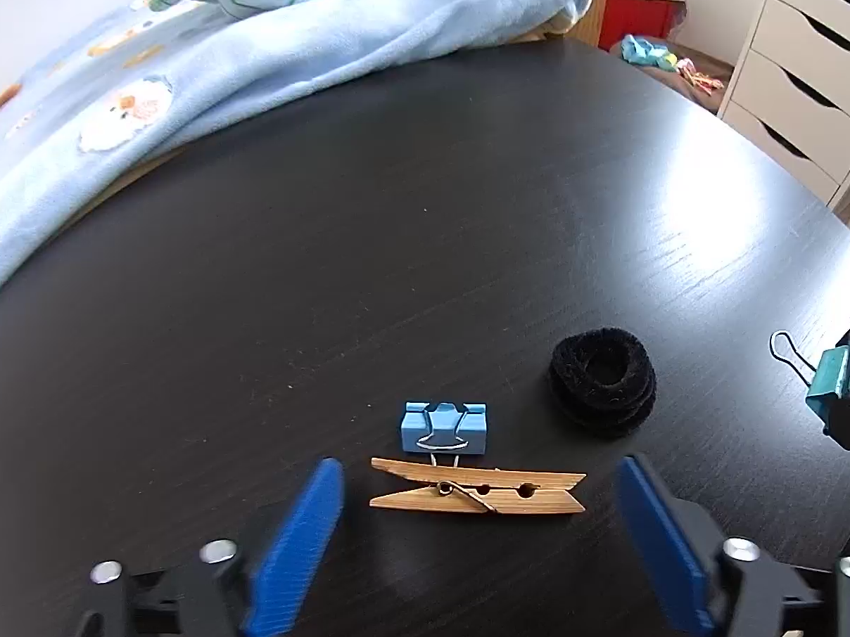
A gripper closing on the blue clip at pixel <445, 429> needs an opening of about 16 mm.
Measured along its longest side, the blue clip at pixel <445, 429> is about 25 mm.
